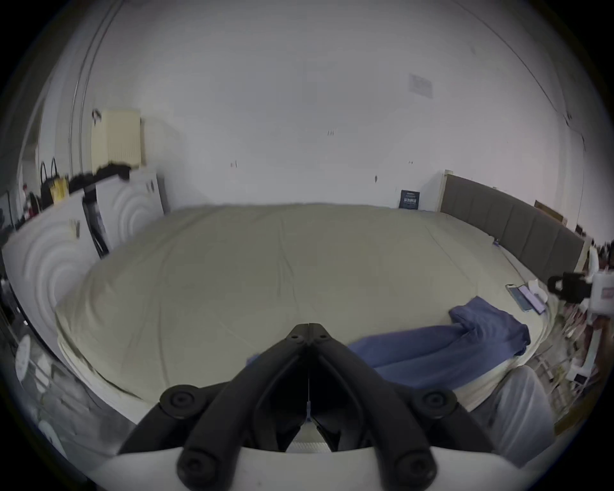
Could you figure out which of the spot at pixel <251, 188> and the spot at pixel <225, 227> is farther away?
the spot at pixel <251, 188>
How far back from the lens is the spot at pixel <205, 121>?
roughly 92.1 cm
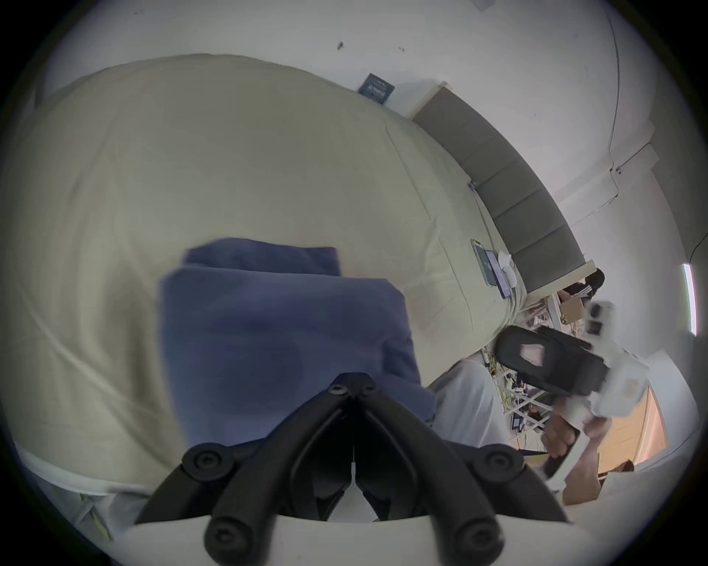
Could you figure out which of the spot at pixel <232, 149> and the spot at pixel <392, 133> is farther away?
the spot at pixel <392, 133>
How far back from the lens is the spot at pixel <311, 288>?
roughly 20.0 cm
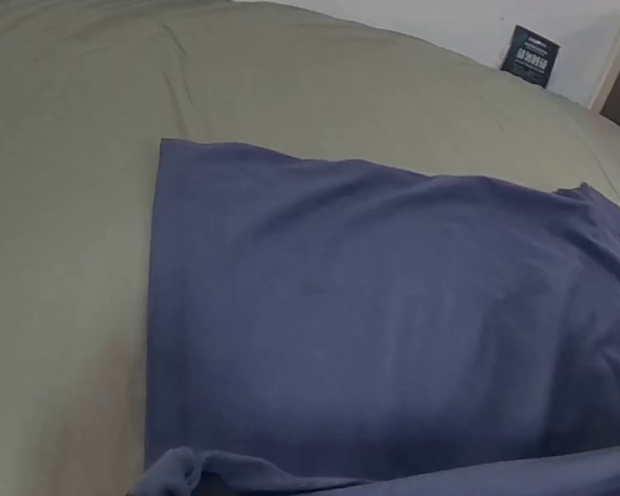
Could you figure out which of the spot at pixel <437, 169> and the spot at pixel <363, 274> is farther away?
the spot at pixel <437, 169>
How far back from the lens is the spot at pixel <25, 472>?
roughly 14.1 cm
